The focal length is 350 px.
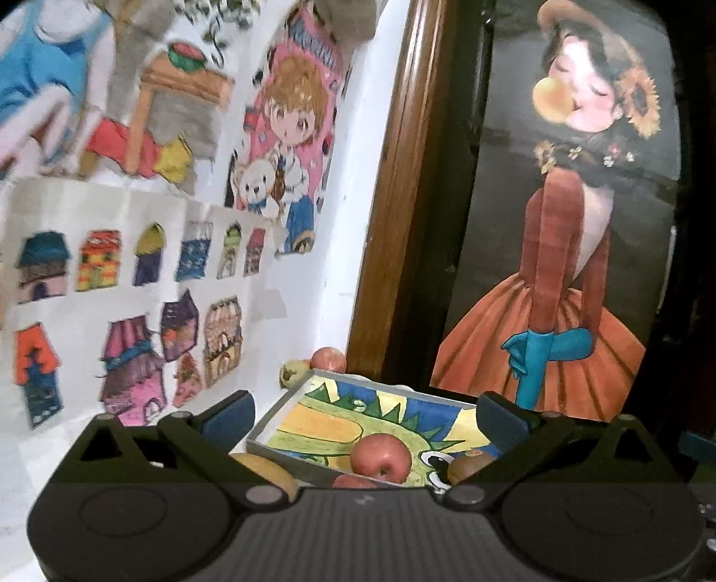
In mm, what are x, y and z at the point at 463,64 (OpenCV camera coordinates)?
(275, -607, 746)

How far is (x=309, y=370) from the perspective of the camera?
1.945ft

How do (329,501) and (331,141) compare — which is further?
(331,141)

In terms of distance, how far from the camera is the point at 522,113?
731 mm

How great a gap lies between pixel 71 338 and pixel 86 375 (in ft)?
0.121

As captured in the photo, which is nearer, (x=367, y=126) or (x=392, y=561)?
(x=392, y=561)

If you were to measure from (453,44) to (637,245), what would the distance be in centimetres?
71.6

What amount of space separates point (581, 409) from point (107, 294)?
104.7cm

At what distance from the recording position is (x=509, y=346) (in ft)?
2.686

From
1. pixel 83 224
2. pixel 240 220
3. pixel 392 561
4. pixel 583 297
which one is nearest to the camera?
pixel 392 561

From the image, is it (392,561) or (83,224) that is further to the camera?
(83,224)

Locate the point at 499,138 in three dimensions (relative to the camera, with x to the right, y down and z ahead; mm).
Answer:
(349, -387, 757)

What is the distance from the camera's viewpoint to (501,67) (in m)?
0.721

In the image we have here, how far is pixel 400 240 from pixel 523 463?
1.957 feet

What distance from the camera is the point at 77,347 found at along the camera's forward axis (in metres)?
0.204

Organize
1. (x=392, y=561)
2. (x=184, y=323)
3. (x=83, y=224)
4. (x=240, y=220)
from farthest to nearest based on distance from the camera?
(x=240, y=220), (x=184, y=323), (x=83, y=224), (x=392, y=561)

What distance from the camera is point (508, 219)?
780mm

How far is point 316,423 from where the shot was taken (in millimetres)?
491

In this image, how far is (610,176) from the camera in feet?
2.255

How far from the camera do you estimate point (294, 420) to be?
0.483 m

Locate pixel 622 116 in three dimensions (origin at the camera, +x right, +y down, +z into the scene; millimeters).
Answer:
(717, -493, 647)

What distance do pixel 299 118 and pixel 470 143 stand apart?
1.660 ft

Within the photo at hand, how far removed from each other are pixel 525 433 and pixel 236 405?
0.102 metres
